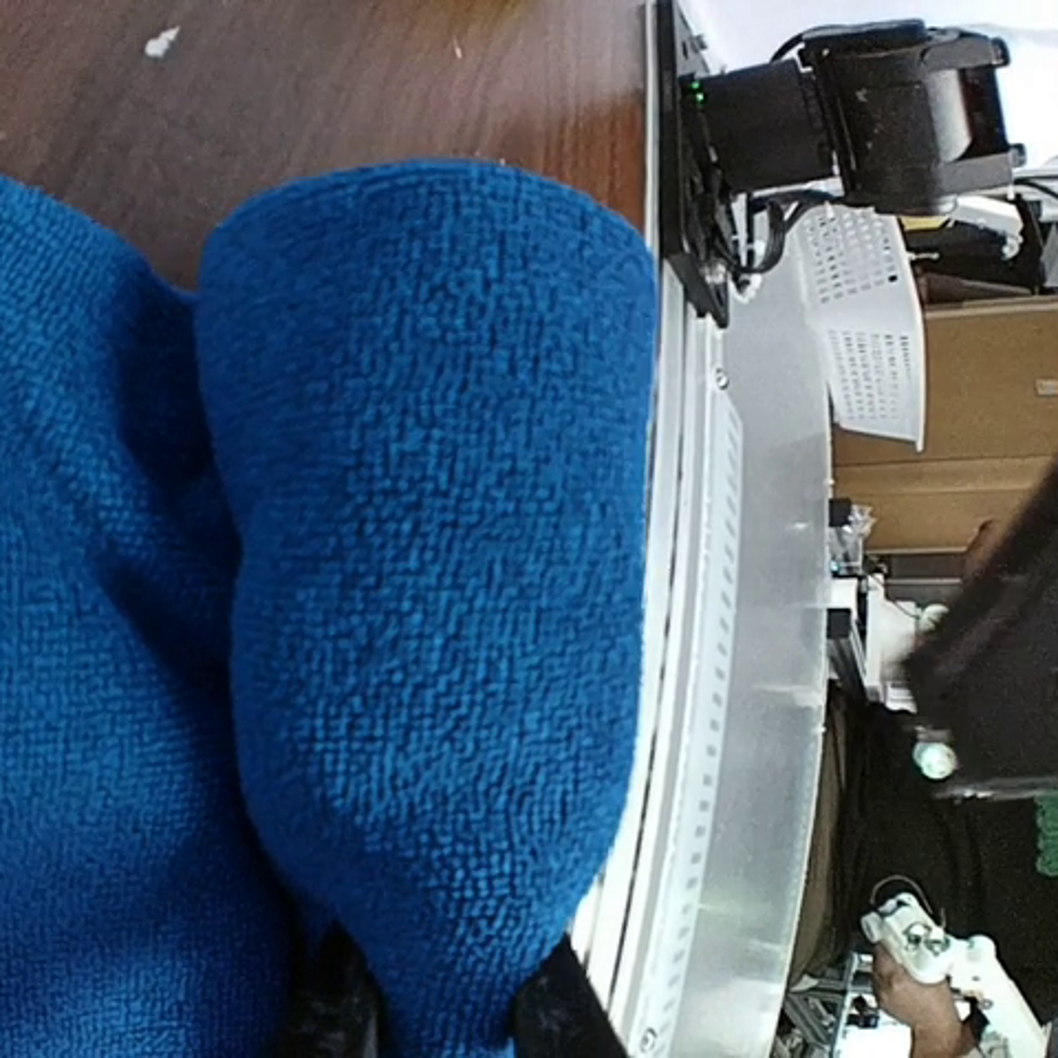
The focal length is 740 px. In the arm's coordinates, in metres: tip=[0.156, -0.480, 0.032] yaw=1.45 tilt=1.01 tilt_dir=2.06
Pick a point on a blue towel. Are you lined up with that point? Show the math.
Blue towel: pixel (168, 618)
Going straight down, the gripper lands at: (353, 905)
Offset right in the image ~ -0.031 m
Offset up in the image ~ 0.044 m
Image right, in the arm's axes = (cos(yaw), sin(yaw)) = (cos(1.45), sin(1.45)) = (0.121, 0.993)
Image up, in the arm's axes = (-sin(yaw), cos(yaw)) = (-0.993, 0.121)
Move = offset right * image right + offset up * image up = -0.031 * (0.121, 0.993) + 0.044 * (-0.993, 0.121) = (-0.047, -0.025) m
New position = tip + move = (0.156, -0.480) + (-0.047, -0.025) = (0.109, -0.505) m
Length of the move = sqrt((-0.047)**2 + (-0.025)**2) = 0.053 m
Lined up (within 0.02 m)? 0.053 >= 0.02, so no
